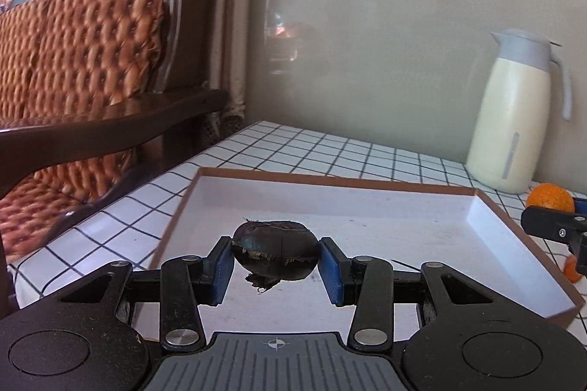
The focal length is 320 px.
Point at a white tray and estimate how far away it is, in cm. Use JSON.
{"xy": [411, 226], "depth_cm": 33.9}
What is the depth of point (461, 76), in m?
0.547
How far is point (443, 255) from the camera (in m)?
0.292
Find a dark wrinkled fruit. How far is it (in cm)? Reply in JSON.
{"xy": [278, 251], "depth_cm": 13.0}
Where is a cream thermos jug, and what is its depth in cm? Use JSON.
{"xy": [514, 109], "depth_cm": 40.8}
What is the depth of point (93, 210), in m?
0.441
